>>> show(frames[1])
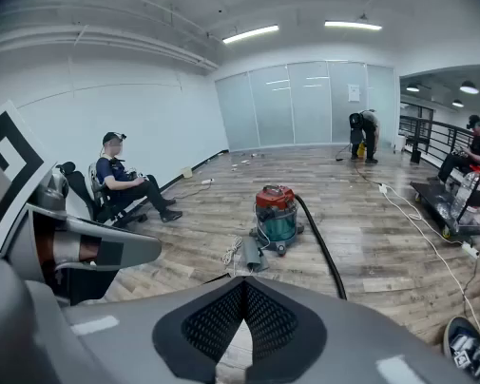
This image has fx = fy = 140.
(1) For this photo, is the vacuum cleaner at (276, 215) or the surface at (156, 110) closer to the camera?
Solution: the vacuum cleaner at (276, 215)
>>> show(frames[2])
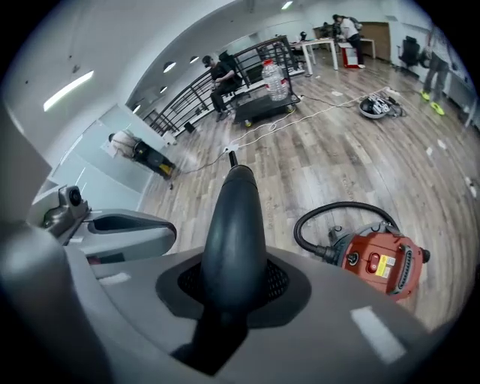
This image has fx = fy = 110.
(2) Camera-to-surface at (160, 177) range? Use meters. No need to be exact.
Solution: Its depth is about 2.5 metres.
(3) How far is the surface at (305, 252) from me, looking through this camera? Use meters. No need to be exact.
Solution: The depth is 0.6 metres.
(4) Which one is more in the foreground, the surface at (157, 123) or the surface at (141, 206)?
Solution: The closer one is the surface at (141, 206).
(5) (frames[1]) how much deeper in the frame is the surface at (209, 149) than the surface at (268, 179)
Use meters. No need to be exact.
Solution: 2.1 metres farther.
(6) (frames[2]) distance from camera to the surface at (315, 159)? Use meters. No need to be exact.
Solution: That's 0.9 metres.
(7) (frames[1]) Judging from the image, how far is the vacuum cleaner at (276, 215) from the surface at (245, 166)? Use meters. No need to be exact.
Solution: Estimated: 2.4 metres.
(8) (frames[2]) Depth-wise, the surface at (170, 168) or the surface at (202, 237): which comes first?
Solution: Pretty sure it's the surface at (202, 237).
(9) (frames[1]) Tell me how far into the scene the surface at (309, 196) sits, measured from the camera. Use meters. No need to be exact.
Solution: 1.6 metres from the camera.
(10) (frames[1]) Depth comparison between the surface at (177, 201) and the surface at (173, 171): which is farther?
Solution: The surface at (173, 171), by depth.
